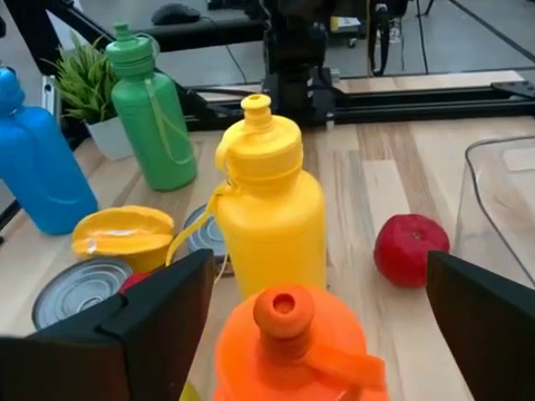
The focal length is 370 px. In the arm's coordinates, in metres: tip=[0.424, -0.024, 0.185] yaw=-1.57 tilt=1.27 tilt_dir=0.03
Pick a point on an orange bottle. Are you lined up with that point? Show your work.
Orange bottle: pixel (291, 339)
Going straight down, the gripper lands at: (322, 295)
Gap right in the picture ≈ -0.010 m
Gap up in the picture ≈ -0.022 m
Picture right, in the arm's axes = (cos(yaw), sin(yaw)) = (cos(-1.57), sin(-1.57)) = (0.001, -1.000)
Picture up, in the arm's axes = (-sin(yaw), cos(yaw)) = (1.000, 0.001)
Move = gap right × picture right + gap up × picture up = -0.010 × (0.001, -1.000) + (-0.022) × (1.000, 0.001) = (-0.022, 0.010) m
Goal = tip + move = (0.424, -0.024) + (-0.022, 0.010) = (0.402, -0.014) m
Distance to move = √((-0.022)² + 0.010²) = 0.024 m
Lined up (within 0.02 m)? 0.024 ≥ 0.02, so no
